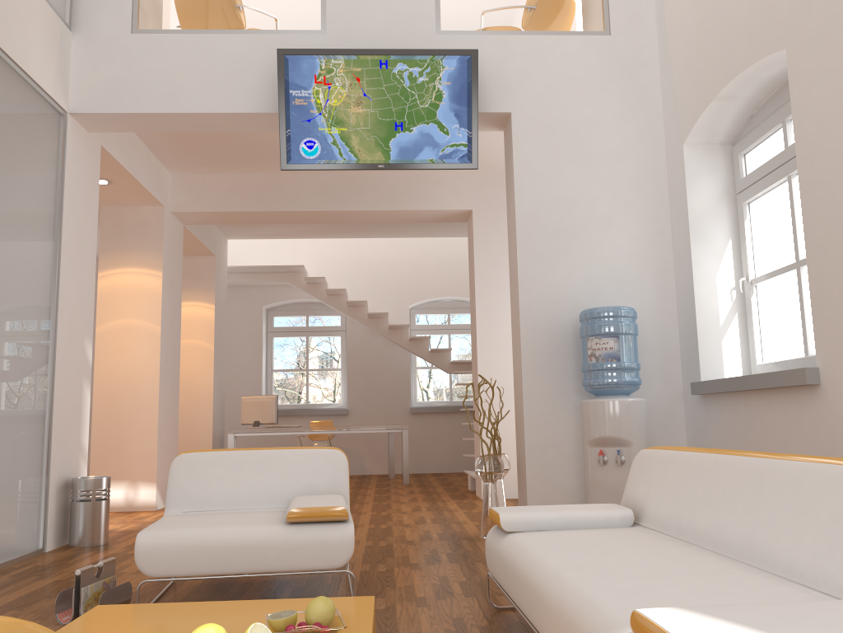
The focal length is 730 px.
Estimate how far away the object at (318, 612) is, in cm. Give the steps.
Endpoints: (305, 611), (335, 611)
Actual size ~ 9.3 cm
Size in pixels = 335 - 305 = 30 px
Depth = focal length * actual size / size in pixels = 730 * 9.3 / 30 = 226.3 cm
